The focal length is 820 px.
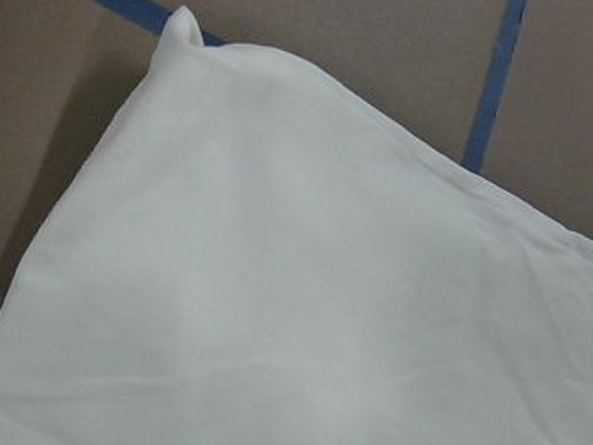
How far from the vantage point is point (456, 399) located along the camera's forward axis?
1.061 ft

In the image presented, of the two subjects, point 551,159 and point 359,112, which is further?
point 551,159

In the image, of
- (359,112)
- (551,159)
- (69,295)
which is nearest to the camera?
(69,295)

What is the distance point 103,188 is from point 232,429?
0.302 ft

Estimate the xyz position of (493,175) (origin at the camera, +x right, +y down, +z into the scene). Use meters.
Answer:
(0.080, -0.019, 0.341)

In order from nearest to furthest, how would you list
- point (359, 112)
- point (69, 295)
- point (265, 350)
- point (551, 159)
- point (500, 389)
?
point (69, 295) < point (265, 350) < point (359, 112) < point (500, 389) < point (551, 159)

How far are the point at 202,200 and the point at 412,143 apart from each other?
9.2cm

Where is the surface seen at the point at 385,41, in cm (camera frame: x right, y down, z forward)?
(3.4, -7.0, 32.1)

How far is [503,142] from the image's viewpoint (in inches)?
13.58

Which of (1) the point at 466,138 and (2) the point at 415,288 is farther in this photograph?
(1) the point at 466,138

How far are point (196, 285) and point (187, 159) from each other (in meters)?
0.042

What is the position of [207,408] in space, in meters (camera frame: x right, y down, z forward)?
(-0.030, 0.062, 0.272)

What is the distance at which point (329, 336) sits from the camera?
0.297 meters

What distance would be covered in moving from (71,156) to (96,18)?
4.7 cm

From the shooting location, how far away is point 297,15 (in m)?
0.304

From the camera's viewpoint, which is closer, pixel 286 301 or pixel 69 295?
pixel 69 295

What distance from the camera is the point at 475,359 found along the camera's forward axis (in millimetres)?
328

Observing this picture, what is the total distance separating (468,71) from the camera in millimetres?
339

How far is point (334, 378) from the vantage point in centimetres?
29.8

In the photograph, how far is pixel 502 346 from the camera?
0.333m

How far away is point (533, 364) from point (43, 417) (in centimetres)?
19.6

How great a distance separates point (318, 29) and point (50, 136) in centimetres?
10.9

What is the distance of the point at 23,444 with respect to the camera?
0.807ft
